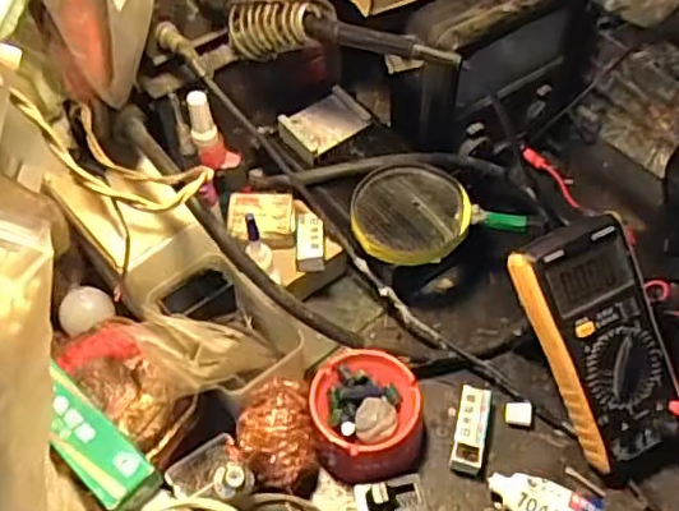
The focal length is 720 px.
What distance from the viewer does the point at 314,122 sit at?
0.634 m

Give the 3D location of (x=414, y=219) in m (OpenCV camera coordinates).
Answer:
(0.061, -0.030, 0.582)

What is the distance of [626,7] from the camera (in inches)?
25.62

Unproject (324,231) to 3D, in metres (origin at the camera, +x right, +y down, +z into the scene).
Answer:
(-0.012, -0.019, 0.592)

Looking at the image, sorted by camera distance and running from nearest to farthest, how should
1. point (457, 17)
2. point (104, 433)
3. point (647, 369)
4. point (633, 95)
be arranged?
point (104, 433), point (647, 369), point (457, 17), point (633, 95)

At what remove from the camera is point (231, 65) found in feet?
1.974

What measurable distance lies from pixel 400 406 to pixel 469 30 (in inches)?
11.35

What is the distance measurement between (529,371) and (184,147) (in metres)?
0.323

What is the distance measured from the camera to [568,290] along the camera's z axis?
498mm

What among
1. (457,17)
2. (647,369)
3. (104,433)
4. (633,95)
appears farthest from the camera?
(633,95)

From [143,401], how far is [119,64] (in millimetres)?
235

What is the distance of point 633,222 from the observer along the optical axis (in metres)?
0.682

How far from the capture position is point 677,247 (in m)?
0.630

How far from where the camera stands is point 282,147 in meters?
0.646

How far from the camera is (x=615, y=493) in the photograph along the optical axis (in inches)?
19.64

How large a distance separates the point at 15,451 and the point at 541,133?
528 millimetres

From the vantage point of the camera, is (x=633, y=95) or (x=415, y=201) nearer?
(x=415, y=201)

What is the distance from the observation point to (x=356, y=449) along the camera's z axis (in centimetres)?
49.2

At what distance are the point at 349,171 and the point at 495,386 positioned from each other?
0.209 metres

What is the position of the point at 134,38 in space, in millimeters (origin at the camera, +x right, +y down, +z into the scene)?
(-138, -146, 483)

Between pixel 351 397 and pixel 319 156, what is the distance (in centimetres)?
21.9

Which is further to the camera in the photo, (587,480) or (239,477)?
(587,480)

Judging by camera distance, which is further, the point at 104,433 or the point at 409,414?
the point at 409,414
